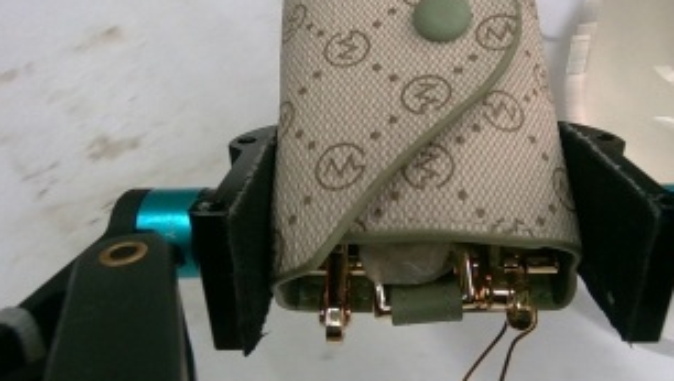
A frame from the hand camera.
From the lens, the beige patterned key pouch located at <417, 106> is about 0.087 m away.
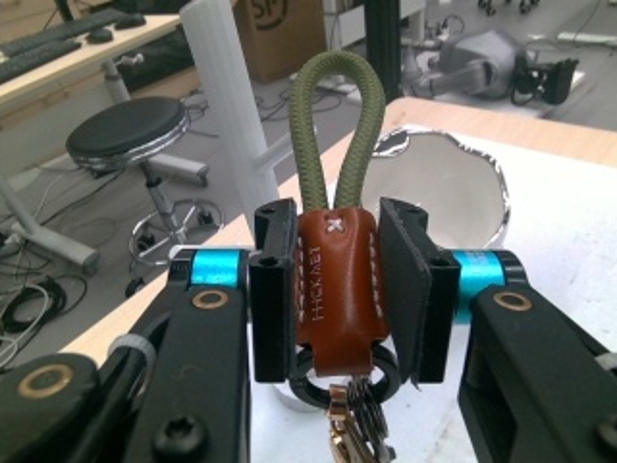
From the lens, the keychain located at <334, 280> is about 0.095 m away.
